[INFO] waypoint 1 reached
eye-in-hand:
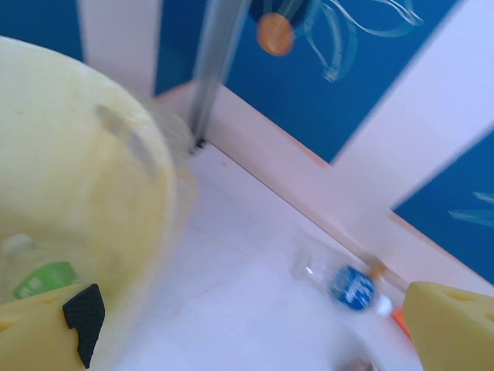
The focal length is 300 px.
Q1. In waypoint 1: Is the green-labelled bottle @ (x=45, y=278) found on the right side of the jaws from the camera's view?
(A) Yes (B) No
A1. B

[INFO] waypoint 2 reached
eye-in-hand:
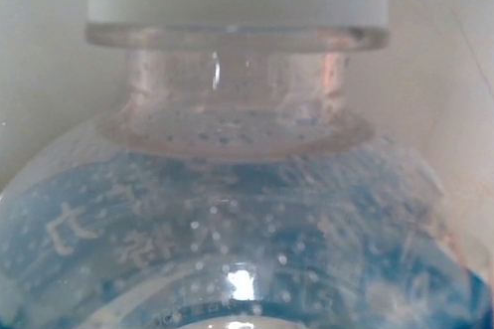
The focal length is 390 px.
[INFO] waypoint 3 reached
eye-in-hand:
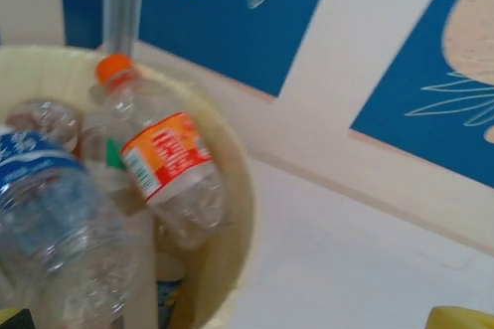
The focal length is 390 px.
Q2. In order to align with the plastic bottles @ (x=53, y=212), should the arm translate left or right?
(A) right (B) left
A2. B

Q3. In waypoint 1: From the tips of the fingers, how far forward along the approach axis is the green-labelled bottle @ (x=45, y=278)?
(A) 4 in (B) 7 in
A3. B

